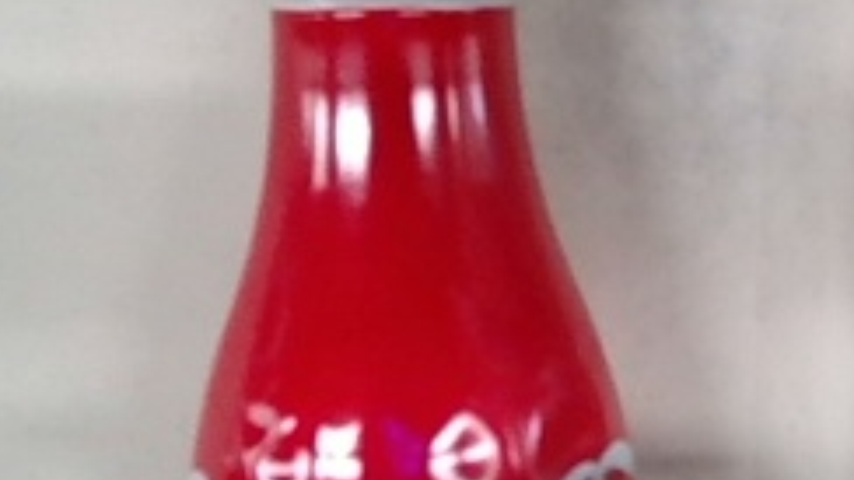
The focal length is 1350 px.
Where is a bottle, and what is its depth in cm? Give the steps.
Pixel: (414, 296)
Edge pixels: (215, 368), (607, 362)
Size in the image = sqrt((607 - 215)**2 + (368 - 362)**2) = 392 px
True size ~ 4.2 cm
Depth = focal length * true size / size in the image = 1350 * 4.2 / 392 = 14.5 cm
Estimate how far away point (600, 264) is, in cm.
18.5
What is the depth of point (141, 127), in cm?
18.5
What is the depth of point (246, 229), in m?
0.186
